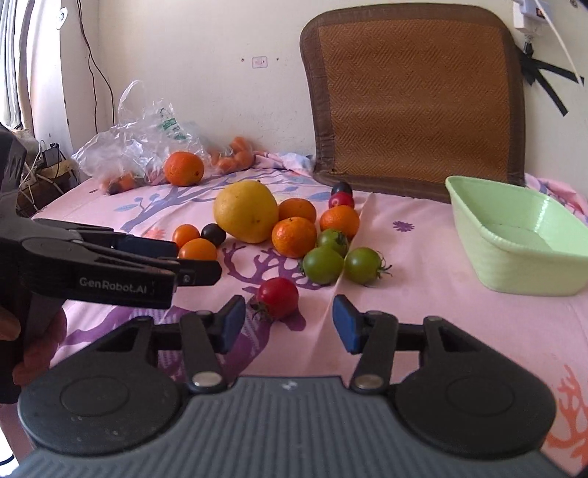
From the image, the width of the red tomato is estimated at 0.03 metres.
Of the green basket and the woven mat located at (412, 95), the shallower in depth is the green basket.
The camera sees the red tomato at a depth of 0.17 metres.
